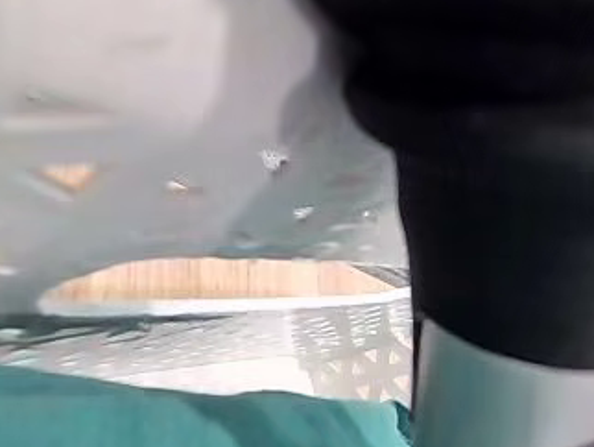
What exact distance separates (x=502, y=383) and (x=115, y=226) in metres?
0.050

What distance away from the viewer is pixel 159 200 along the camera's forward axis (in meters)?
0.066

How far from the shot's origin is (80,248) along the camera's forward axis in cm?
7.1

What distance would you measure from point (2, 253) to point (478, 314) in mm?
56

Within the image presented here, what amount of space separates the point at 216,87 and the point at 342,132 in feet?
0.060

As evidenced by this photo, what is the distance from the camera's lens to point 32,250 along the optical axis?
0.067 m

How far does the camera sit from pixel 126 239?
72 millimetres

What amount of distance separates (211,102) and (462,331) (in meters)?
0.039

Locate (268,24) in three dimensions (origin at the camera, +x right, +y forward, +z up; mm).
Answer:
(-3, 48, 17)

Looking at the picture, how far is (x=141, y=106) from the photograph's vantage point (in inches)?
1.99

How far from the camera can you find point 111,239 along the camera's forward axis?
0.071 m

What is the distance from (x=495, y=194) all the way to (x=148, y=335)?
92mm

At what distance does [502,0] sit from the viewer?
0.136 feet

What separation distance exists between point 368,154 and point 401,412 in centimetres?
7.3

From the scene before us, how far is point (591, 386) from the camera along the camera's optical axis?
0.213 ft

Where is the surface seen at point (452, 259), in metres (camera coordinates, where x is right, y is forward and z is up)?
(0.017, 0.061, -0.004)

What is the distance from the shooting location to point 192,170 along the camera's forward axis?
0.063 meters

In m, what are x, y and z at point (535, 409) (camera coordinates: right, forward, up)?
(0.028, 0.066, -0.022)
